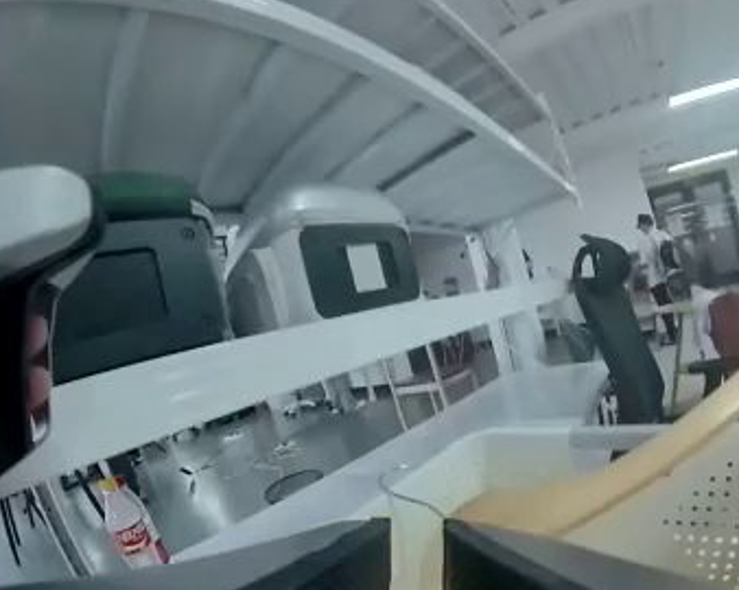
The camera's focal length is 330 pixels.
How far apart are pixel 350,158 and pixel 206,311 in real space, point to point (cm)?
58.8

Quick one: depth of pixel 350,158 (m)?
0.807

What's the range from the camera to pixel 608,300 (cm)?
79.9

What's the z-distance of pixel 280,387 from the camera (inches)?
9.7

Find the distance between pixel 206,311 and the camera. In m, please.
0.348

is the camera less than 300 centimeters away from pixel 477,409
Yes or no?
yes

